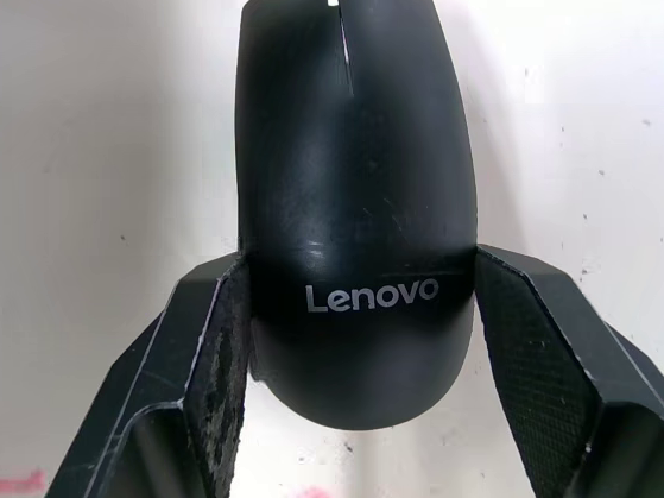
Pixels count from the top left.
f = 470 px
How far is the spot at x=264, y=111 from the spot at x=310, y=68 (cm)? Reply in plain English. In the real scene, the spot at x=264, y=111 and the spot at x=310, y=68 are separated by 1.4 centimetres, point to point.
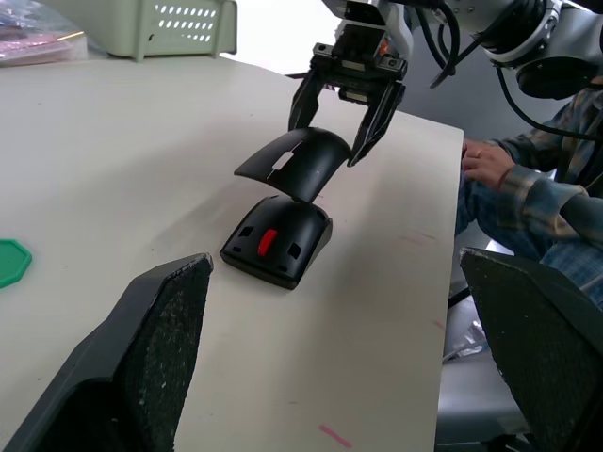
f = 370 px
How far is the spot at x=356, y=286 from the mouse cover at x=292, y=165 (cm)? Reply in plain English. In the real scene, the spot at x=356, y=286 and the mouse cover at x=292, y=165 are separated by 9.5 centimetres, point to point.
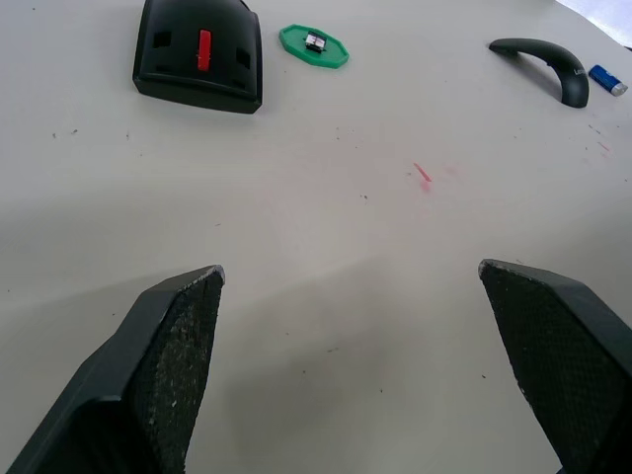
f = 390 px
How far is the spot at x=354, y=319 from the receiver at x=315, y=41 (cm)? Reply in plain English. In the real scene, the spot at x=354, y=319 and the receiver at x=315, y=41 are separated by 18.8 centimetres, point to point.
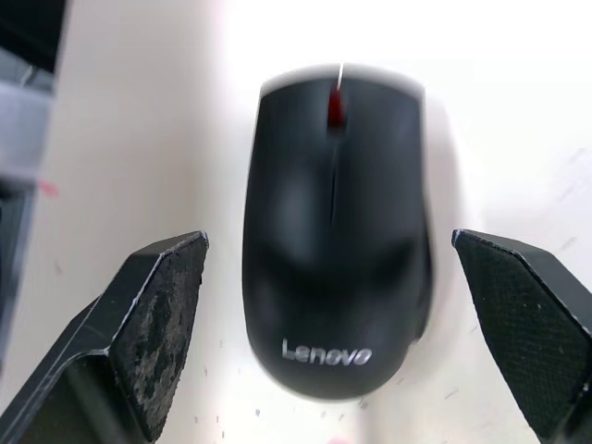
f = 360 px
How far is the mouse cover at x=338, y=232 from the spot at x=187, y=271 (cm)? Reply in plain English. In the real scene, the mouse cover at x=338, y=232 and the spot at x=187, y=271 are separated by 4.4 centimetres, point to point.
